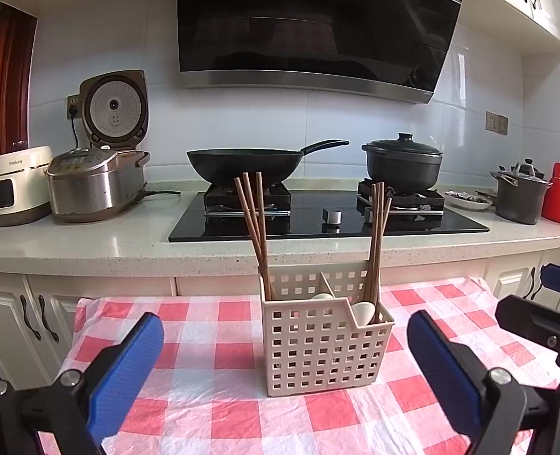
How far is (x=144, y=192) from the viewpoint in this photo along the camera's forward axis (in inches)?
34.75

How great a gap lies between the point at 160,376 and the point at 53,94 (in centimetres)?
117.2

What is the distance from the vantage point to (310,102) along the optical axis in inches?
40.03

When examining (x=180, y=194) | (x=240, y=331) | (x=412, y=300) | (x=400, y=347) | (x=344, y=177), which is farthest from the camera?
(x=344, y=177)

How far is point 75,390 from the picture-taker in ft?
0.20

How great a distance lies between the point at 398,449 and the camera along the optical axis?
0.777 feet

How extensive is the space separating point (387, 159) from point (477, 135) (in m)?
0.79

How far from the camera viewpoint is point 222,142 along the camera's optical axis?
3.357 feet

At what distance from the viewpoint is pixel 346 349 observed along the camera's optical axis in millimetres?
307

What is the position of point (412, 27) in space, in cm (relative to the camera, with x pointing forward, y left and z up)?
(74.6, -43.3, 66.3)

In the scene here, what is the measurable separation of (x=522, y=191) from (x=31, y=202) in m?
1.53

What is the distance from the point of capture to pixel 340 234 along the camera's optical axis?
0.61 metres

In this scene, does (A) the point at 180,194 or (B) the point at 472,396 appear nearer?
(B) the point at 472,396

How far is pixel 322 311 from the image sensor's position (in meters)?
0.28

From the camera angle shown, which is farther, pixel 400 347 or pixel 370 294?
pixel 400 347

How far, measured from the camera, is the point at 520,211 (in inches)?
29.49

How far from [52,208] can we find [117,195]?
20.2 centimetres

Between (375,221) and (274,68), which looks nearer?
(375,221)

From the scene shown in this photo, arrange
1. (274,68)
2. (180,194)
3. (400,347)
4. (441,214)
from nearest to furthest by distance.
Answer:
(400,347), (441,214), (274,68), (180,194)

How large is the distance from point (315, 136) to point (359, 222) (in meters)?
0.49

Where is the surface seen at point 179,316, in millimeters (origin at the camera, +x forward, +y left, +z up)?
(484, 176, -155)

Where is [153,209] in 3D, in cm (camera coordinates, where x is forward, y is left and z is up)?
(79.0, 36.0, 5.2)

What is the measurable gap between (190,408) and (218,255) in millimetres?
272
